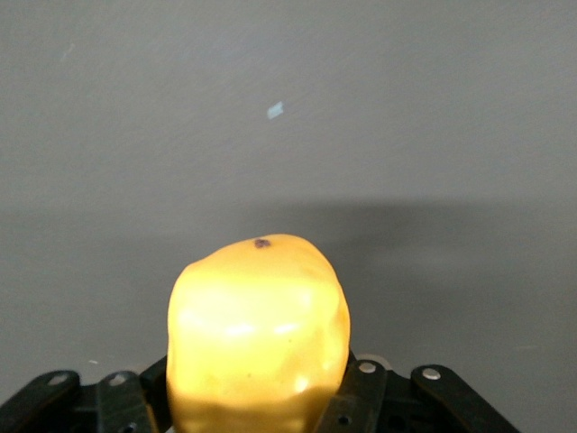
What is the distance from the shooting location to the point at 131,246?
0.227m

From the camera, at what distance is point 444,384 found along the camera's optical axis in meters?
0.104

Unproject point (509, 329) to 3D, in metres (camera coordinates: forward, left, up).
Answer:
(0.234, -0.148, -0.074)

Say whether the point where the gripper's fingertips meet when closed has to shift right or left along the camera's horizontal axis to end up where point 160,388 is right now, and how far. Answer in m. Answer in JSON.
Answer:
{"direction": "left", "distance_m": 0.032}

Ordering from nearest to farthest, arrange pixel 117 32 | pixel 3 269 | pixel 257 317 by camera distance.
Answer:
1. pixel 257 317
2. pixel 117 32
3. pixel 3 269

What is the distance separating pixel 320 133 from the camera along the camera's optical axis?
21.2 centimetres

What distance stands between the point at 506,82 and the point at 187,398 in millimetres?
230

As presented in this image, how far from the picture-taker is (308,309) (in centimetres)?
11.0

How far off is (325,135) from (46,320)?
0.226 meters

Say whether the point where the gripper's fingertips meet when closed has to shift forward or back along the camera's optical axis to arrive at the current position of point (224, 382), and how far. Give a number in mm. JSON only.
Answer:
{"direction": "back", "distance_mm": 62}

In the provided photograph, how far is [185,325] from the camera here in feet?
0.353

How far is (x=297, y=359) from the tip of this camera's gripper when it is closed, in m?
0.063

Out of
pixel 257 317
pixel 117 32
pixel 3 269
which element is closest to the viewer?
pixel 257 317

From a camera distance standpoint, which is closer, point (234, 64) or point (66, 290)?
point (234, 64)

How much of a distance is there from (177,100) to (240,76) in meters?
0.041

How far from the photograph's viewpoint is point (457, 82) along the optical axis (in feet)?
0.673

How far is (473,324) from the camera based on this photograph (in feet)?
0.766

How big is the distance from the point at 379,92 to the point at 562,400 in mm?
246

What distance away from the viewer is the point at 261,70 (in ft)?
0.675

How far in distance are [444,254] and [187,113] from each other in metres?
0.184

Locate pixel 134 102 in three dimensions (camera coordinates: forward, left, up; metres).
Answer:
(0.210, 0.095, 0.071)

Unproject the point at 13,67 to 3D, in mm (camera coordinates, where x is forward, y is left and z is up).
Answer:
(207, 166, 92)

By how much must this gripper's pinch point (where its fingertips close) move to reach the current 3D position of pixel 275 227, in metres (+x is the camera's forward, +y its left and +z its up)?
(0.059, 0.000, 0.058)

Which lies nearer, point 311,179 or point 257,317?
point 257,317

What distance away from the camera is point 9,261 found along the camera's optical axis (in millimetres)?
231

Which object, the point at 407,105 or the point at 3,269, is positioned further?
the point at 3,269

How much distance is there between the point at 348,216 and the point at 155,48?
0.503 ft
